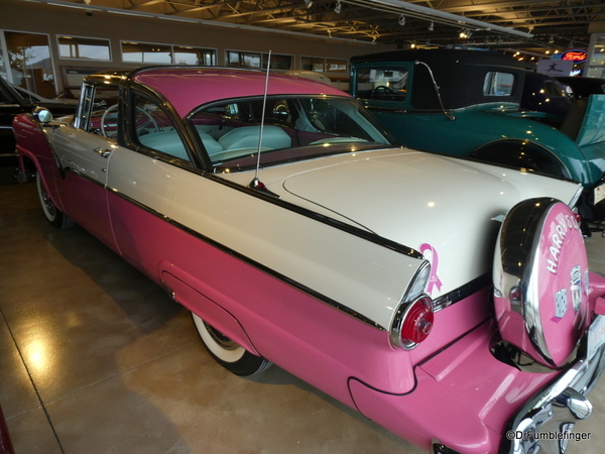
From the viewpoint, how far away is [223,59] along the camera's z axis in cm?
1592

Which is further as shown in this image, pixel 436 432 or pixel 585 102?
pixel 585 102

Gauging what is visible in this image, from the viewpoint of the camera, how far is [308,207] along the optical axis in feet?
5.26

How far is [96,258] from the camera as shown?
3580 millimetres

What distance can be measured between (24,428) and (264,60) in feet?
56.1

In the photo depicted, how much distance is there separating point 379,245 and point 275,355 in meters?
0.67

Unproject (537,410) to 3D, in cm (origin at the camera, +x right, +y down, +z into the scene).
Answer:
(74, 57, 130)

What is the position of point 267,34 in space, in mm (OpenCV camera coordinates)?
(-1431, -7903, 17000)

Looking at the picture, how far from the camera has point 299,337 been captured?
1484 mm

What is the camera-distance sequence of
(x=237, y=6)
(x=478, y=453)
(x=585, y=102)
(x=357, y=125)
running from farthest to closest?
(x=237, y=6) > (x=585, y=102) > (x=357, y=125) > (x=478, y=453)

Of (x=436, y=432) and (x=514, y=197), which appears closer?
(x=436, y=432)

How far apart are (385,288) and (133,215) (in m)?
1.67

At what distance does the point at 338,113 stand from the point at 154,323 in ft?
6.18

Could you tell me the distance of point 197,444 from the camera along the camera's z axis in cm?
183

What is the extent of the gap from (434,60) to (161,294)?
3.86 metres

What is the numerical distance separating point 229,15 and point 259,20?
8.95 feet

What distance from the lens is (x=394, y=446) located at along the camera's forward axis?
184 centimetres

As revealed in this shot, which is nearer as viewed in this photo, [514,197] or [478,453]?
[478,453]

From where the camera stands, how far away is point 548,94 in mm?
6520

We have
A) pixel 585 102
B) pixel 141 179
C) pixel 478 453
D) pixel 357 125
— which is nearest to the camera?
pixel 478 453

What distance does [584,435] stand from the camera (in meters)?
1.72

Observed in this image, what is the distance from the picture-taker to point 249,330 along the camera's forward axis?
1692mm

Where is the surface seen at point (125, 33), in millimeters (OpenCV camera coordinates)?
(-5738, -6262, 13398)
